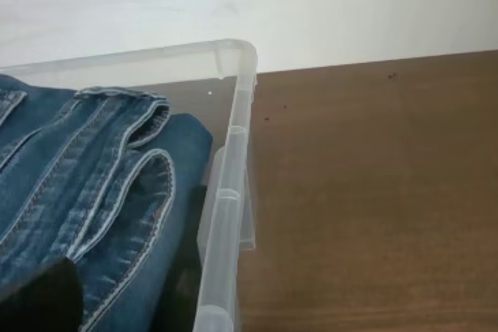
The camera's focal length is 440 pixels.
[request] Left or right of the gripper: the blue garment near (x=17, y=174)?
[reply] left
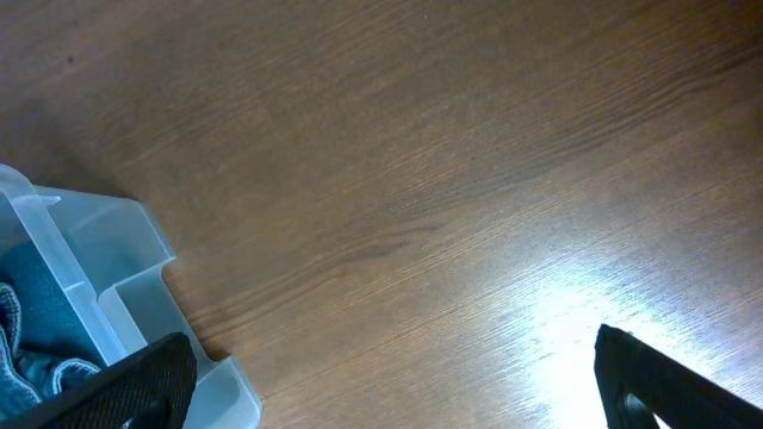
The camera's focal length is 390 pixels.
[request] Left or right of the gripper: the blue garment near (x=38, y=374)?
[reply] left
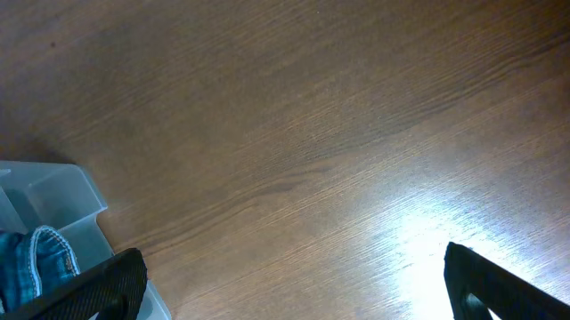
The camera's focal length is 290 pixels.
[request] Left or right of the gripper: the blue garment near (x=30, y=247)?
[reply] left
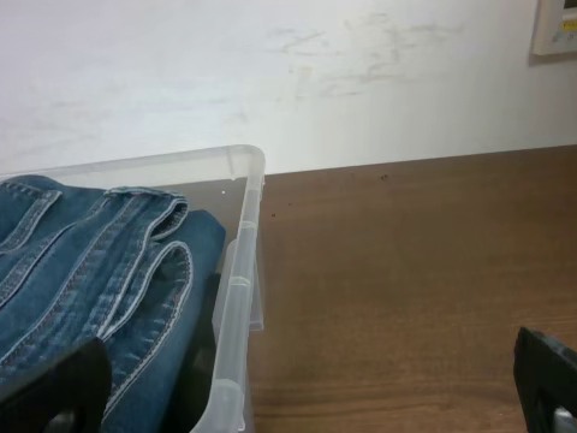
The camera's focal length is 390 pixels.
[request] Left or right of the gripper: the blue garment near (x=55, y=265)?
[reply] left
